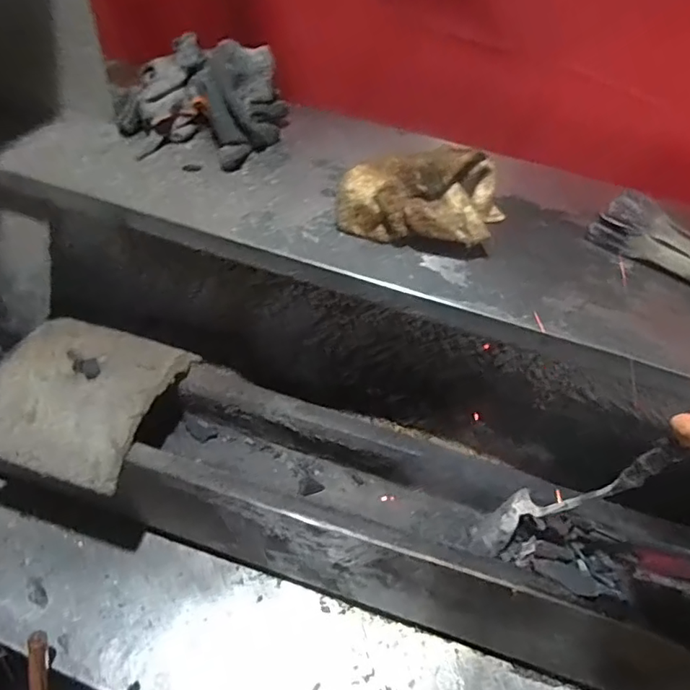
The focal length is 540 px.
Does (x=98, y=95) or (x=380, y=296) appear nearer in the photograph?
(x=380, y=296)

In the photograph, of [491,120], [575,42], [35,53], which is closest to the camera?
[35,53]

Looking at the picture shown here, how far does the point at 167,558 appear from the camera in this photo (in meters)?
0.753

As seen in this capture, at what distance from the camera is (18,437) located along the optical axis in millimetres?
636

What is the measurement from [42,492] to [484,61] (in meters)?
1.111

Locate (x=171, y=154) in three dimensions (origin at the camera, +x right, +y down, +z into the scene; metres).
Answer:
(-0.224, -0.247, 0.703)

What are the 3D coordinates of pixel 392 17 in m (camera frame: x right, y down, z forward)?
(0.092, -0.630, 1.047)

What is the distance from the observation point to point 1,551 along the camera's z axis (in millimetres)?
737

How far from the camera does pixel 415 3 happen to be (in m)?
1.027

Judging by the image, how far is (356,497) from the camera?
0.717 meters

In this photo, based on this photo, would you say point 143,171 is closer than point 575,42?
Yes

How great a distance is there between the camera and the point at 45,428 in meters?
0.637

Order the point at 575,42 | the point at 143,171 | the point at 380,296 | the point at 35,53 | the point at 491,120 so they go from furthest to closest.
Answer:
the point at 491,120
the point at 575,42
the point at 35,53
the point at 143,171
the point at 380,296

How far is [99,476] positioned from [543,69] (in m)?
1.096

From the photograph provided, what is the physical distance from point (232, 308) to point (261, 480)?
277mm

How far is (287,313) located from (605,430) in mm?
470

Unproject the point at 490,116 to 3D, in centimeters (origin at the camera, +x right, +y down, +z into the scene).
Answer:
(31.8, -50.0, 119.0)

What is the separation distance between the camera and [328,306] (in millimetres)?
769

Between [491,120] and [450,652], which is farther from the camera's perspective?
[491,120]

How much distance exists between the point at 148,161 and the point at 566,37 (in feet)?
2.860

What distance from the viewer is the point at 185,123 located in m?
0.716

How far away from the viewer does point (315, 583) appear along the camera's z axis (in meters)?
0.708

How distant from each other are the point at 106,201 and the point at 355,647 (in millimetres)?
625
